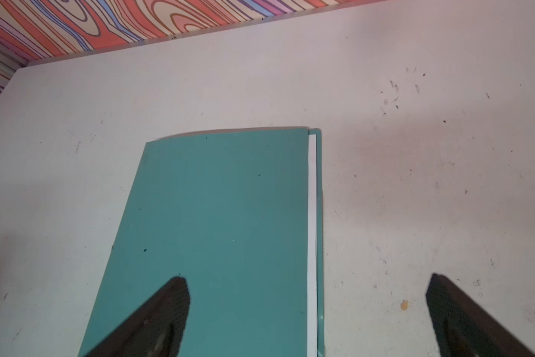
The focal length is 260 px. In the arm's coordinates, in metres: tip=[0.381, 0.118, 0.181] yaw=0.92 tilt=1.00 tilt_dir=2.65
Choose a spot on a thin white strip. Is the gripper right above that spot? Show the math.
Thin white strip: pixel (312, 233)
Going straight down, the gripper lands at: (346, 296)
Gap right in the picture ≈ -0.031 m
Gap up in the picture ≈ 0.054 m
Picture right, in the arm's axes = (cos(yaw), sin(yaw)) = (cos(0.92), sin(0.92)) = (0.606, 0.796)
Picture up, in the arm's axes = (-sin(yaw), cos(yaw)) = (-0.796, 0.606)
Move = gap right · picture right + gap up · picture up = -0.031 · (0.606, 0.796) + 0.054 · (-0.796, 0.606) = (-0.062, 0.008) m
Target = tip + move = (0.381, 0.118) + (-0.062, 0.008) = (0.319, 0.126) m
Length of the move = √((-0.062)² + 0.008²) = 0.063 m
Lined up (within 0.02 m)? 0.063 ≥ 0.02, so no
